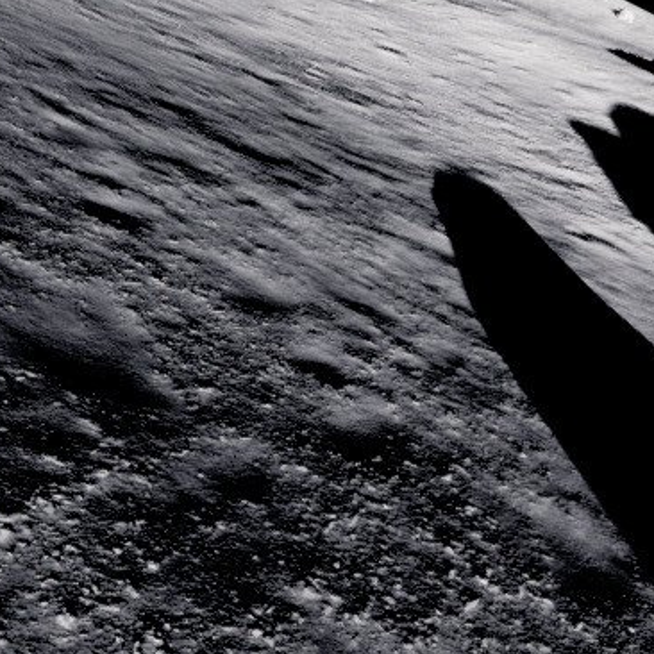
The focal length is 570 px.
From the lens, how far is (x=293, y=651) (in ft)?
10.9

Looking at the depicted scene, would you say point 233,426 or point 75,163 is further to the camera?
point 75,163

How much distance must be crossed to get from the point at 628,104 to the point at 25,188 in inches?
1276

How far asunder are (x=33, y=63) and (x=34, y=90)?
59.8 inches

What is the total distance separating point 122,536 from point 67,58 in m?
11.1

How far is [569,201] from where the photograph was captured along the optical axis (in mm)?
19052

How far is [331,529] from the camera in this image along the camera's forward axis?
424 cm

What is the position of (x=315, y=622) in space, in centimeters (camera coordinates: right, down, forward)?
(-8, 172, 354)

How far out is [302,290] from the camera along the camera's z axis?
7.41m

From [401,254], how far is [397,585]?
6941 millimetres

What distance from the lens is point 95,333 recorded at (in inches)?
190

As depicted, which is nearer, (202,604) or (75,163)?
(202,604)

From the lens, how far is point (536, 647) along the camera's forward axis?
4.21 meters

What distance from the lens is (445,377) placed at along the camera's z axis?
7.13m

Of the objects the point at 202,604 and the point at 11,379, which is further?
the point at 11,379

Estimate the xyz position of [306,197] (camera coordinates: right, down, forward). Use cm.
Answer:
(-40, -246, 1055)

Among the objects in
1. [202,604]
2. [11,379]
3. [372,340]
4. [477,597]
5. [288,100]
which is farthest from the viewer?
[288,100]

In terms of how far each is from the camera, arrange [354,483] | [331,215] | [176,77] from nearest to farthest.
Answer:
[354,483]
[331,215]
[176,77]

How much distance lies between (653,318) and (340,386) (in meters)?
10.1

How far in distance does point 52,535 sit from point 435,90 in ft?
80.3

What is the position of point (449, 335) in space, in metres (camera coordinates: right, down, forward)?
(1.72, 0.08, 8.31)

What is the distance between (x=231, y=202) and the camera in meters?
8.78

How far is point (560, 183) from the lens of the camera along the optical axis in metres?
20.3
